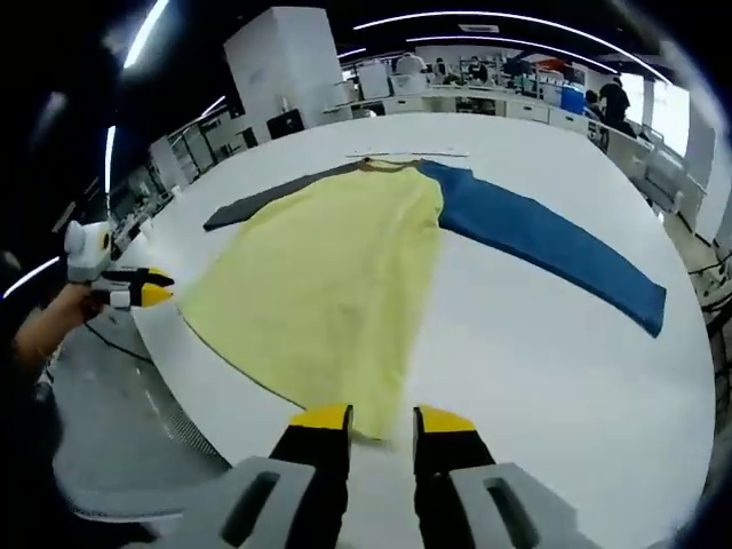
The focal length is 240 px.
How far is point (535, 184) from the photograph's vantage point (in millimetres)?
307

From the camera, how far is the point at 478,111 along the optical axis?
10.752 ft

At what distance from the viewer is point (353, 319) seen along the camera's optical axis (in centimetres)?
20.7

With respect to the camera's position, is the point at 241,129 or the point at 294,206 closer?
the point at 294,206

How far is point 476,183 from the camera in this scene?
1.059ft

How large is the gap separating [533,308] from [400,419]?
0.142 meters

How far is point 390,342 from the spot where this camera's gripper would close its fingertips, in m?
0.059

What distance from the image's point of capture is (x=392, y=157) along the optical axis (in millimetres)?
460

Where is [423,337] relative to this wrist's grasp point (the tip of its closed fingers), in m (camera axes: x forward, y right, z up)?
(0.056, 0.025, 0.021)

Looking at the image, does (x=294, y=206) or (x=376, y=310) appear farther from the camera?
(x=294, y=206)

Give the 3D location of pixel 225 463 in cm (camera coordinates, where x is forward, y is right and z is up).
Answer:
(13.5, -12.8, -14.3)

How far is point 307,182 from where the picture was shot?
455 mm

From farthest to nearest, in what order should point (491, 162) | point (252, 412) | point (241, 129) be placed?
point (241, 129)
point (491, 162)
point (252, 412)

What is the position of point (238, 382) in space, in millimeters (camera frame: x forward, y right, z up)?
(187, -129, -82)

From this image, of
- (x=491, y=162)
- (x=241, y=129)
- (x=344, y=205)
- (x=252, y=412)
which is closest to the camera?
(x=252, y=412)

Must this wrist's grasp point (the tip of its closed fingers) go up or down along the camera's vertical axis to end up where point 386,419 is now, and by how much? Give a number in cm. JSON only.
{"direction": "down", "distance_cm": 3.0}

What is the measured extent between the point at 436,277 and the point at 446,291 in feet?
0.062

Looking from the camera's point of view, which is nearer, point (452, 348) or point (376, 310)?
point (452, 348)

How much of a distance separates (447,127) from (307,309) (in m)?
0.709

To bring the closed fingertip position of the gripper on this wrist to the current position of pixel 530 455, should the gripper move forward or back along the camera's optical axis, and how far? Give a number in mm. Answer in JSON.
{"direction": "back", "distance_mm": 20}

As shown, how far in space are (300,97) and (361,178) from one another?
2.595 metres

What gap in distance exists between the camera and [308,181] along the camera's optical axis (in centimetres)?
46.1

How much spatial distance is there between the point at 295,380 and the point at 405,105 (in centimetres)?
245.0

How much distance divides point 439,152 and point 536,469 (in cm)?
53.9

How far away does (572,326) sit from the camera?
15.6 centimetres

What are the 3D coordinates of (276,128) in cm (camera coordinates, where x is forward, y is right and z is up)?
(209.9, -115.3, 187.9)

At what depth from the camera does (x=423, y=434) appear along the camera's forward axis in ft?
0.268
